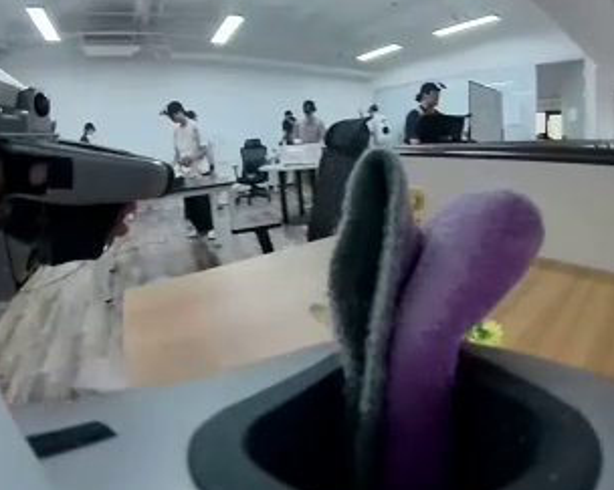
Along the viewing direction, how far away is the cloth at (421, 321), in mm?
73
What is the depth value of the point at (580, 311), in mm?
354
How far is the point at (156, 345) beyond the point at (606, 341) as seen from the camera, in mm?
183
How far into the scene is the point at (172, 11), counting from the camera, in mm?
3799
So how far away from us is the point at (437, 436) in this picture, in mm?
76
Guess how far the point at (134, 107) is from the lens. Use mm.
4634
